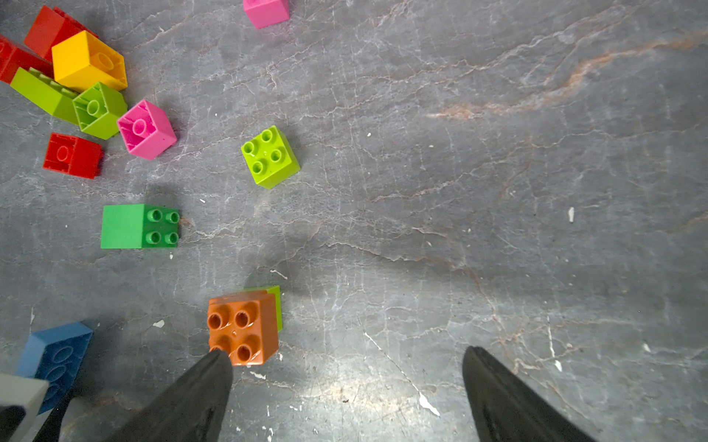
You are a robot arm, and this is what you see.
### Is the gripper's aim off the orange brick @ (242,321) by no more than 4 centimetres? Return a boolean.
False

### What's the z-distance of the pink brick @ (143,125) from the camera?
21.1 centimetres

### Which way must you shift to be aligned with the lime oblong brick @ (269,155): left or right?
Left

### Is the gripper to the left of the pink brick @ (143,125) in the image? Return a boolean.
False

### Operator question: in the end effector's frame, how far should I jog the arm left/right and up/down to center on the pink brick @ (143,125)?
17.5 centimetres left; 6.1 centimetres up

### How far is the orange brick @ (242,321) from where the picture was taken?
13.4 centimetres

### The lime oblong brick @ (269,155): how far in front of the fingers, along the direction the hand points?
12.1 centimetres

